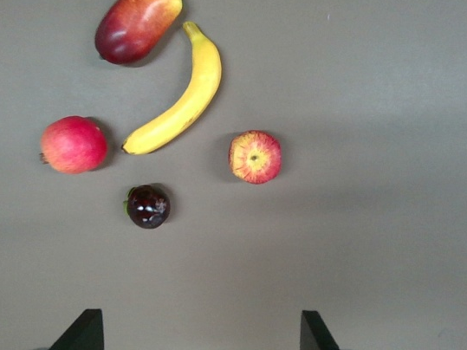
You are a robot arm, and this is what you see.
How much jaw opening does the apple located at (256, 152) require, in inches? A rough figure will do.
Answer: 3
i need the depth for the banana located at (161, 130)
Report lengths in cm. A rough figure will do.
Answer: 44
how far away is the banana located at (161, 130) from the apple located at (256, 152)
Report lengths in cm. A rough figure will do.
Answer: 13
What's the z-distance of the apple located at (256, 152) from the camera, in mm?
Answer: 424
